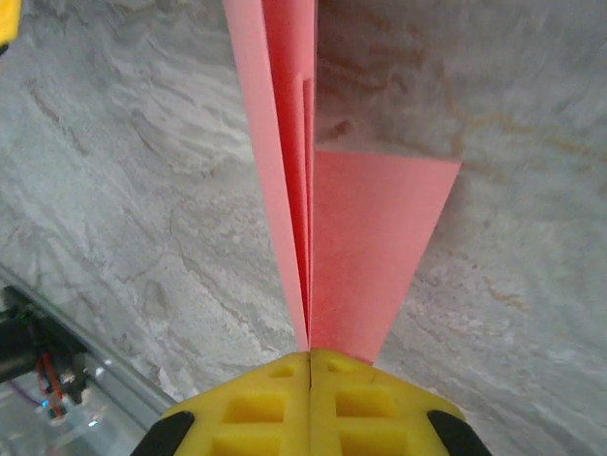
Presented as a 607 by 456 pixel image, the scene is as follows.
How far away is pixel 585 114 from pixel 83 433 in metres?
0.51

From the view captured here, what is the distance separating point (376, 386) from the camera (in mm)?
71

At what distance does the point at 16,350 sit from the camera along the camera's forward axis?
1.275 ft

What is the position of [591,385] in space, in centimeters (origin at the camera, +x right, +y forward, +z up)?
(8.9, 11.5, -4.9)

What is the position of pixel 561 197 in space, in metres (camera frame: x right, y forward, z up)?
(0.077, 0.111, 0.009)

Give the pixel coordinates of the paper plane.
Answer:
(286,139)

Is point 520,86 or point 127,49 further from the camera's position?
point 127,49

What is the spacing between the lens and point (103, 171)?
0.28 meters

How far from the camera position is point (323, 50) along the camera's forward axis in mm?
152

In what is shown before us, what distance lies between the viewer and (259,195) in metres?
0.19

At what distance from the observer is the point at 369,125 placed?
145 mm

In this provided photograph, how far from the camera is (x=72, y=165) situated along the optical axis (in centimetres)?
31.2

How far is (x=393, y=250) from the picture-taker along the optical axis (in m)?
0.13

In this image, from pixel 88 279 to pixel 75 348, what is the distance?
0.09 m

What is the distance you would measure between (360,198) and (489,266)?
0.05 m

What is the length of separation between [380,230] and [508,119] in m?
0.05

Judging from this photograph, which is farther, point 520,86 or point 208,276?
point 208,276
